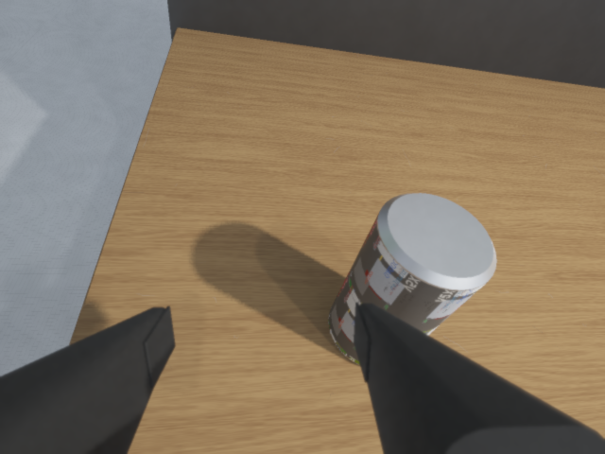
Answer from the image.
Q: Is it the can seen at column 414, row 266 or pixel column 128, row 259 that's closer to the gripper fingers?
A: The can seen at column 414, row 266
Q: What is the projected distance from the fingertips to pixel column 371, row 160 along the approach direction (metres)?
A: 0.322 m
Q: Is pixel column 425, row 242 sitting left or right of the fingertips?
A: Right
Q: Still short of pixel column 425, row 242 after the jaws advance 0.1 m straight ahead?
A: No
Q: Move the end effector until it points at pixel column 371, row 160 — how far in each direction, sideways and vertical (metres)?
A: Right: 0.109 m, up: 0.020 m
